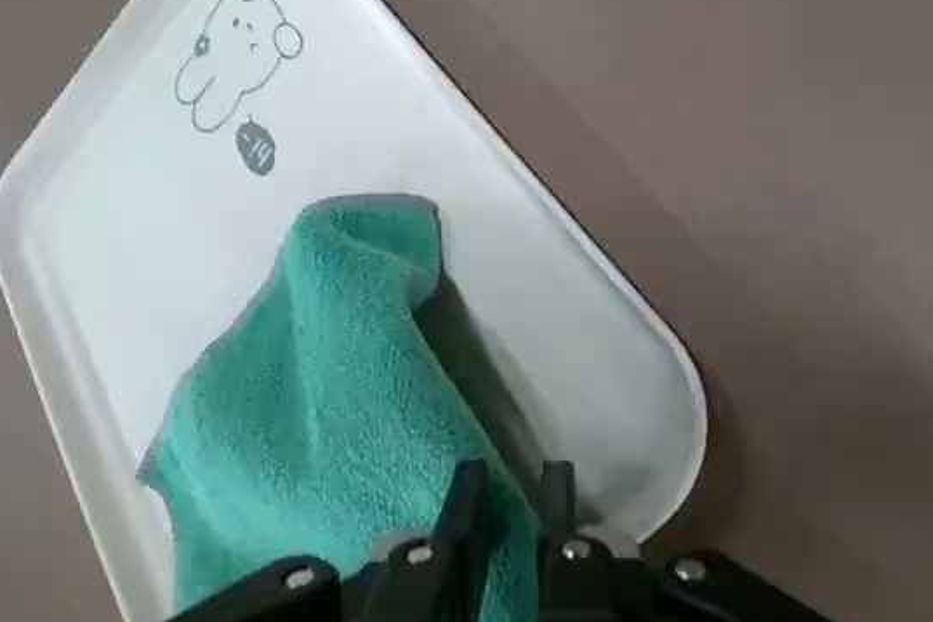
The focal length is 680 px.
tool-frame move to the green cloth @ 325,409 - left 53 millimetres, up 10 millimetres and forward 27 millimetres
